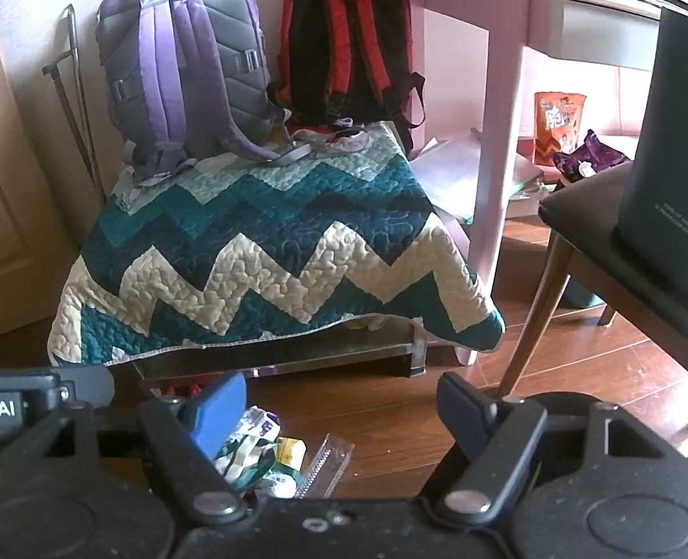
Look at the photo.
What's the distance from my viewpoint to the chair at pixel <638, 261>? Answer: 44.2 cm
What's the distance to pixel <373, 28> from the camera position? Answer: 77.9 cm
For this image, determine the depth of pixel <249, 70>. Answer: 73.8 cm
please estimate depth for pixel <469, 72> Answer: 95.5 cm
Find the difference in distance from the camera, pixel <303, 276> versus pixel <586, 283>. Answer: 11.4 cm
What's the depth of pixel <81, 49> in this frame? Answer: 75.5 cm
